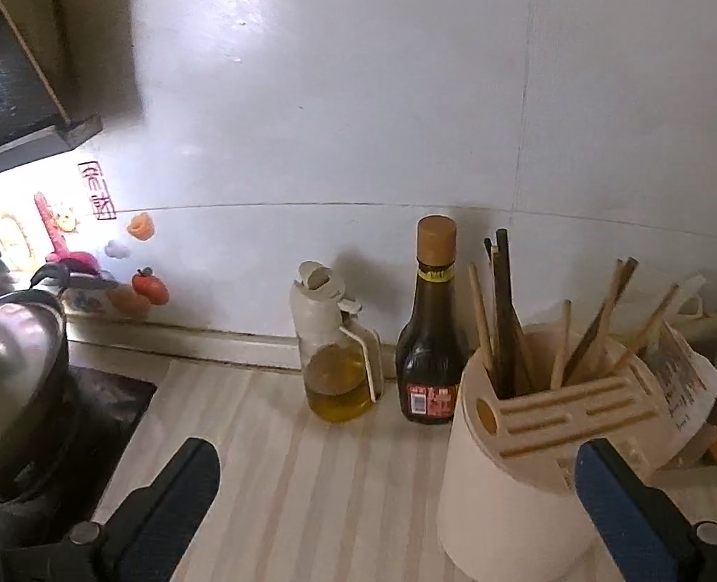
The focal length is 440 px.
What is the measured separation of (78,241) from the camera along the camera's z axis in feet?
1.68

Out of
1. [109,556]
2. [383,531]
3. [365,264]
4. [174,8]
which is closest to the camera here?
[109,556]

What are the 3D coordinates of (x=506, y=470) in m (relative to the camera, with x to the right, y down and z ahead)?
(0.081, 0.100, 0.216)

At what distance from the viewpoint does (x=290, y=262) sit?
0.47m

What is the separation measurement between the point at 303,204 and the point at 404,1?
21.3 cm

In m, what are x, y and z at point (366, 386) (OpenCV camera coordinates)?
(0.008, 0.106, 0.470)

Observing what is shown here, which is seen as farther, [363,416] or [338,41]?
[363,416]

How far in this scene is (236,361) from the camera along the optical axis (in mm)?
569

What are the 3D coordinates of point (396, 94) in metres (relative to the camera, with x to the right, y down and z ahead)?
(0.028, -0.162, 0.330)

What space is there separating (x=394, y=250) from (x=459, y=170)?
107 mm

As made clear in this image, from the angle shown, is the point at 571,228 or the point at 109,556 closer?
the point at 109,556

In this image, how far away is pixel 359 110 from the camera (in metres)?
0.34

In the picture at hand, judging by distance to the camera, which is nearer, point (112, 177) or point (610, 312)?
point (610, 312)

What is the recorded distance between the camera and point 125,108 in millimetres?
376

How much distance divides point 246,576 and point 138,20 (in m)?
0.54

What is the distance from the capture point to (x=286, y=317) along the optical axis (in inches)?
20.45

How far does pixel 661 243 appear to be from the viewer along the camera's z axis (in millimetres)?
347

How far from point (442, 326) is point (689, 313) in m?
0.28

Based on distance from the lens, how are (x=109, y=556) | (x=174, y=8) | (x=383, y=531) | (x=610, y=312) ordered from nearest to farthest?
(x=109, y=556)
(x=610, y=312)
(x=174, y=8)
(x=383, y=531)

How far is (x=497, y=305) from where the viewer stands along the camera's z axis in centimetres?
27.2

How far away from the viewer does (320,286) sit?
407mm

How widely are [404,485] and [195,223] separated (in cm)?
36.2

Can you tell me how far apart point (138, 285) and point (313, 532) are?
0.39 meters
